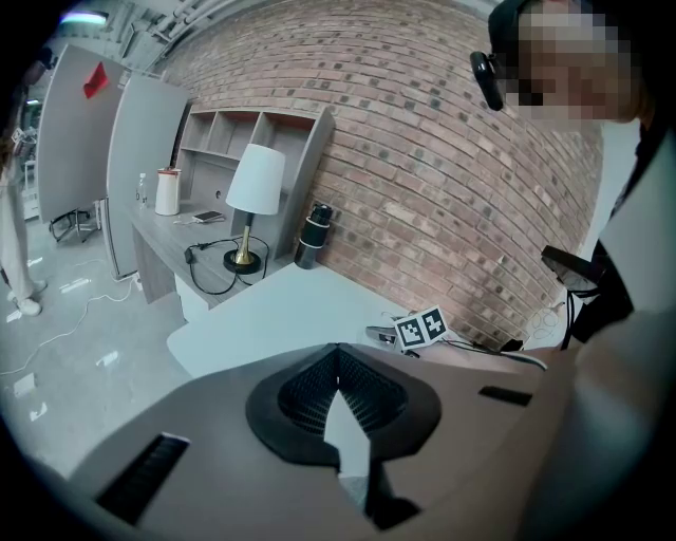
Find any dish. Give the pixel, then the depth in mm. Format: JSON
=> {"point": null, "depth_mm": null}
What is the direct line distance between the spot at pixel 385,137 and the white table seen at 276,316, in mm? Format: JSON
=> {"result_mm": 701}
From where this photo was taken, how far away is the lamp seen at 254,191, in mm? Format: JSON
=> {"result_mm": 369}
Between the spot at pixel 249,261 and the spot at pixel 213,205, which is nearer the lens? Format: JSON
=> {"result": "spot at pixel 249,261"}
